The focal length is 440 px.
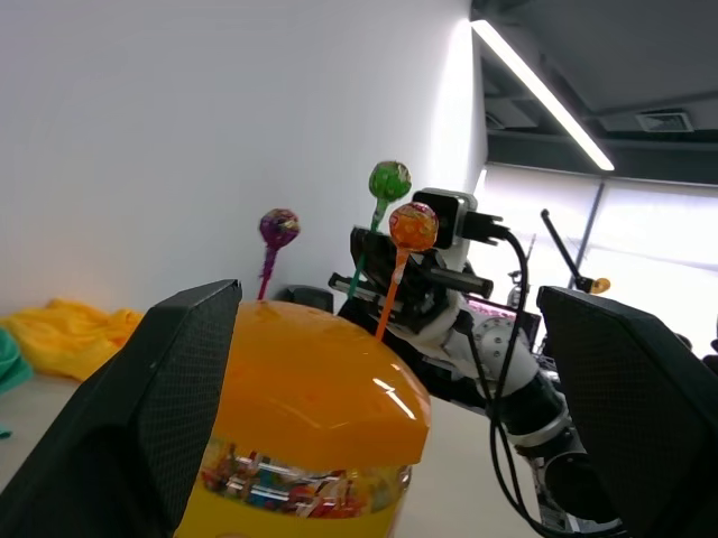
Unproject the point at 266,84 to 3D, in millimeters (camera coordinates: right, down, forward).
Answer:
(-190, -388, 914)

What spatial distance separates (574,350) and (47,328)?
0.639 m

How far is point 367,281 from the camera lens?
333mm

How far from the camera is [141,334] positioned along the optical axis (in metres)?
0.068

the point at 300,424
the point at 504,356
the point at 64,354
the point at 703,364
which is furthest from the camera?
the point at 64,354

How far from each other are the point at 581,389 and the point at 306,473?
0.380 ft

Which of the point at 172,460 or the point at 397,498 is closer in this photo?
the point at 172,460

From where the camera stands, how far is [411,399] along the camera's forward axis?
194 millimetres

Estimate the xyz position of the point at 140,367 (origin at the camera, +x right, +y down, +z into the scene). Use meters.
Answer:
(-0.031, 0.014, 0.062)

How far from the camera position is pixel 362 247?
0.990ft

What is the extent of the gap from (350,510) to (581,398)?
0.121 meters

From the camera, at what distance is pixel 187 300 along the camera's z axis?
0.257 feet

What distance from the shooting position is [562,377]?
92 mm

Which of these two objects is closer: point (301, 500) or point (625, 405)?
point (625, 405)

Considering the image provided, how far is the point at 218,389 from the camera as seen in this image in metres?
0.088

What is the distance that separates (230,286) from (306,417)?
8.7 centimetres

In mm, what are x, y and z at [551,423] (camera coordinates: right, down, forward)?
(167, 132, 380)

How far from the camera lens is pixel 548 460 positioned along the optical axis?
1.259 feet

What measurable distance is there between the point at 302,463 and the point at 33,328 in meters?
0.529

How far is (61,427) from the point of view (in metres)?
0.056

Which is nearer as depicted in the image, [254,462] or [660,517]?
[660,517]

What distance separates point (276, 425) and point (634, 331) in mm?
130

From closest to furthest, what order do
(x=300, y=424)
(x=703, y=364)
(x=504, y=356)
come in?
(x=703, y=364) → (x=300, y=424) → (x=504, y=356)
